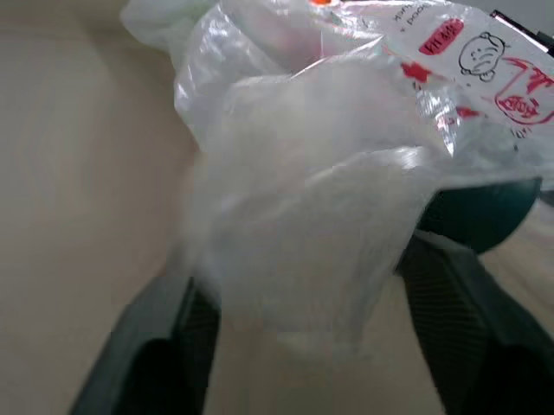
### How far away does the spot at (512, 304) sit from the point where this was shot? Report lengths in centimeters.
The camera is 6.5 centimeters from the spot at (512, 304).

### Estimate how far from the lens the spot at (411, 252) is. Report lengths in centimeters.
The camera is 8.3 centimeters from the spot at (411, 252).

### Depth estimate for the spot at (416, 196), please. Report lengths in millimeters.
81 millimeters or so.

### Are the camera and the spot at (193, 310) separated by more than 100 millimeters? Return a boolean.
False

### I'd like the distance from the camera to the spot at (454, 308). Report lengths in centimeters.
Looks like 6.8 centimeters.

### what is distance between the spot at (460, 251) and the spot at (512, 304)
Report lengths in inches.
Straight line: 0.6 inches.

